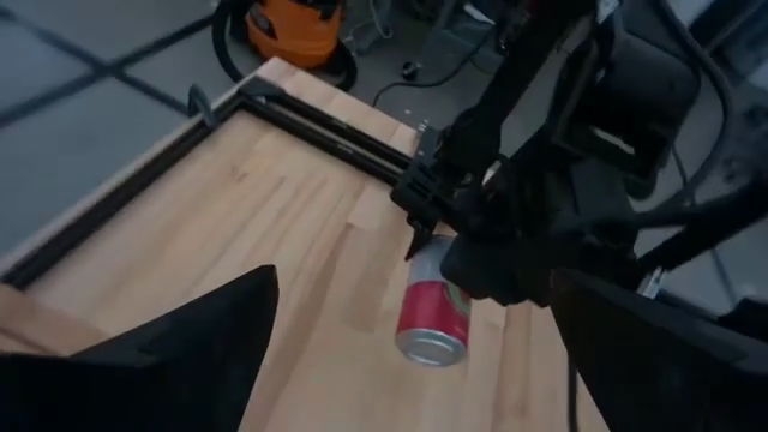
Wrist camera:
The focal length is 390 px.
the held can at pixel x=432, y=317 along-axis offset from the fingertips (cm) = 19
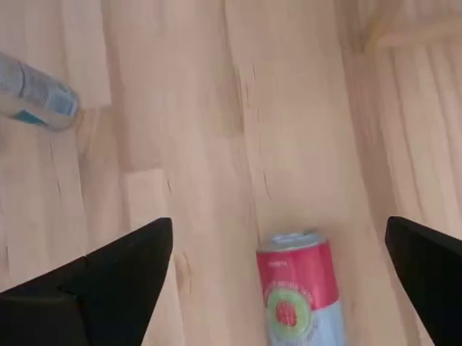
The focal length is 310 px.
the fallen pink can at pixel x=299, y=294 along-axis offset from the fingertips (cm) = 11
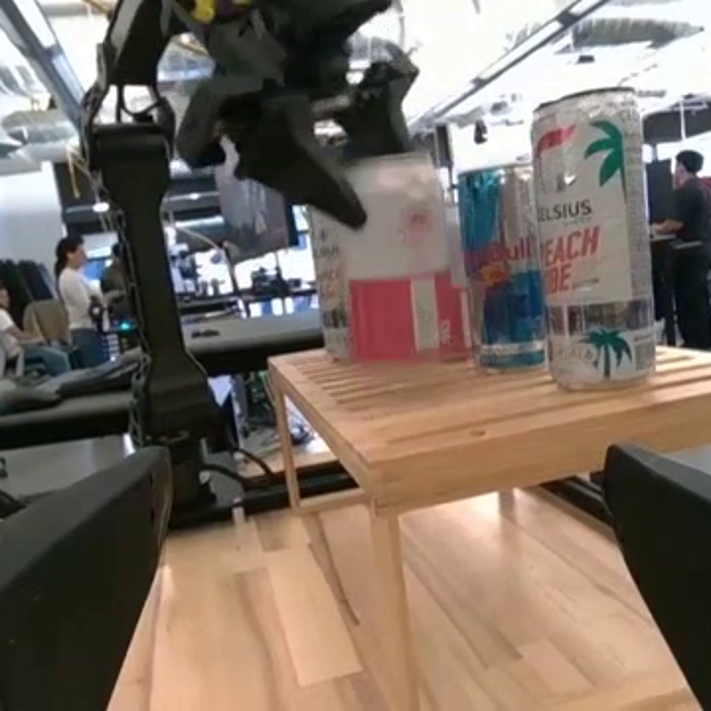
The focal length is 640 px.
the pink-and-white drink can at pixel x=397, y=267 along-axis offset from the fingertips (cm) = 26
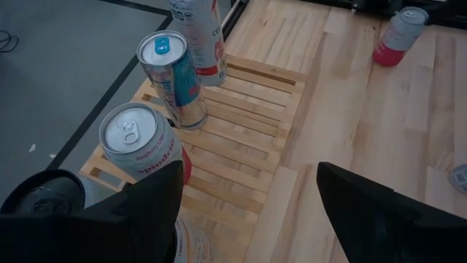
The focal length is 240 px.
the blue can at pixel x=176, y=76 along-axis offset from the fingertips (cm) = 15
